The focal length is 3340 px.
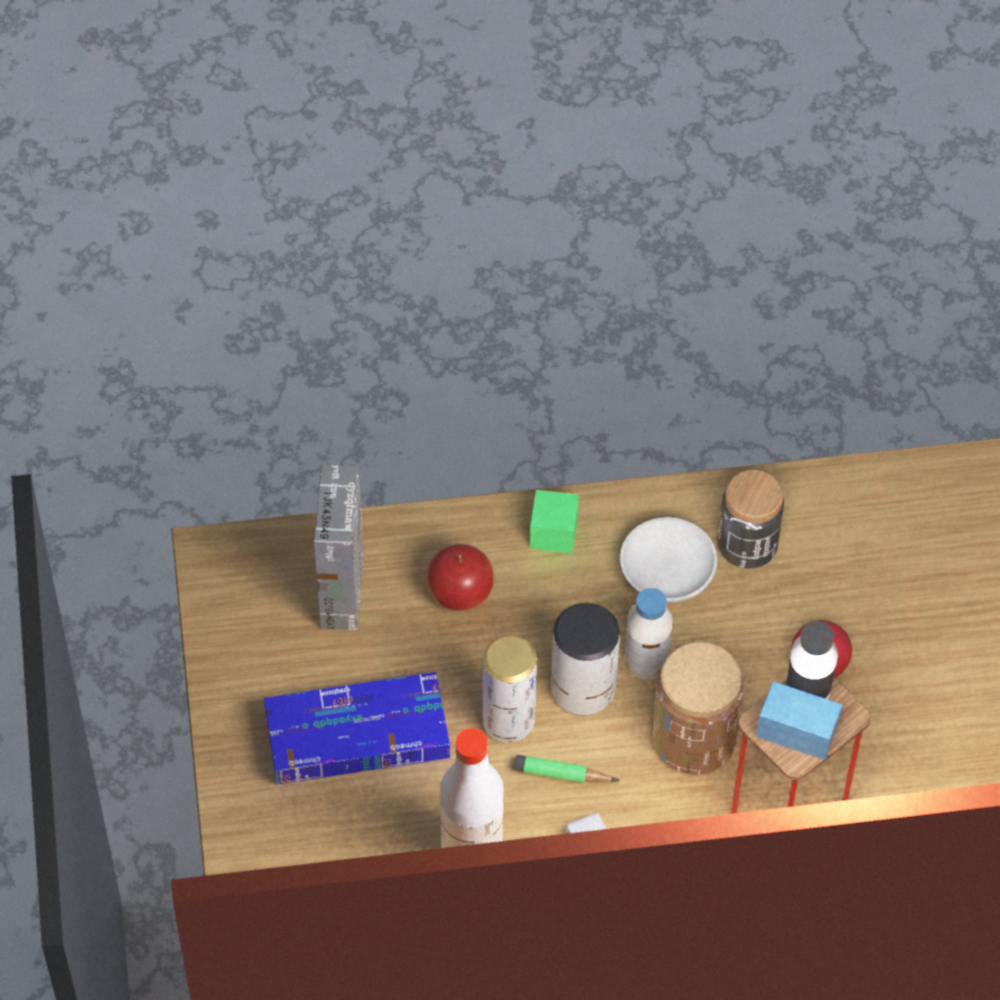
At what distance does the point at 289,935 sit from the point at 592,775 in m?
0.66

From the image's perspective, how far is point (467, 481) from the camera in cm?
460.8

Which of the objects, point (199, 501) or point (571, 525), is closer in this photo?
point (571, 525)

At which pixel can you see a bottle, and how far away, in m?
(648, 634), 3.330 m

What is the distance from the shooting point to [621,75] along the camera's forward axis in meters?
4.99

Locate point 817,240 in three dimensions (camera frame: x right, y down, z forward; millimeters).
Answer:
(459, -375, 4829)

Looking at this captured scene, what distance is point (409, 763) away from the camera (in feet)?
10.99

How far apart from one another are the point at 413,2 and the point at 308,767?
2.02 m

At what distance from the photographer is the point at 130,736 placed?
4396 millimetres

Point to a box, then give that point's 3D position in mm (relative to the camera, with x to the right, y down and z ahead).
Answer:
(357,728), at (-142, 228, 3337)

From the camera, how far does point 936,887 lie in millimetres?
2818

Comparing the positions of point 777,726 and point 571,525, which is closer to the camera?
point 777,726

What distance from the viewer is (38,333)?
4734 mm

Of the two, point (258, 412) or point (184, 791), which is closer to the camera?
point (184, 791)

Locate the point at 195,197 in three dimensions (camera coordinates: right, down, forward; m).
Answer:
(-0.443, -0.440, 4.863)

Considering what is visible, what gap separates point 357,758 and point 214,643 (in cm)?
21.4

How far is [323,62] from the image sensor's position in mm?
4997

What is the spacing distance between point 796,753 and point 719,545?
1.272ft

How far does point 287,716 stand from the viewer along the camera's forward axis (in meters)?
3.34
